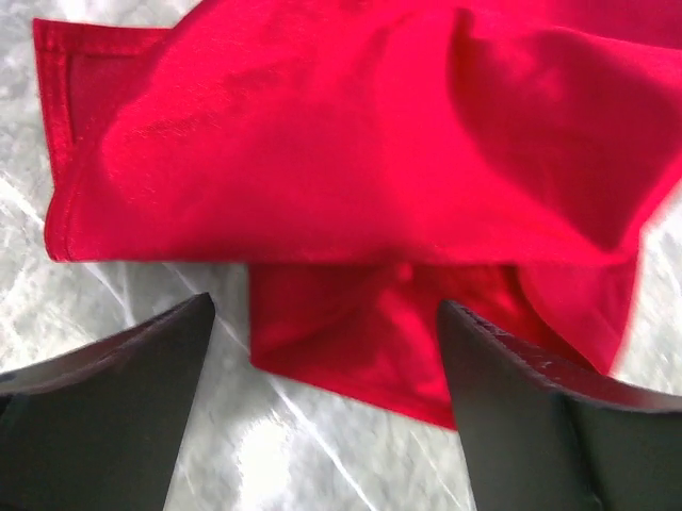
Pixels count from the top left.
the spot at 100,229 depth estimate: 12.6 centimetres
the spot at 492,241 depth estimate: 14.2 centimetres
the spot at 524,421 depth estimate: 7.9 centimetres
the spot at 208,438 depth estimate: 16.1 centimetres
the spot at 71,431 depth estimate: 7.3 centimetres
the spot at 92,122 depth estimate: 14.4 centimetres
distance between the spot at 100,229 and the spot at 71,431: 7.1 centimetres
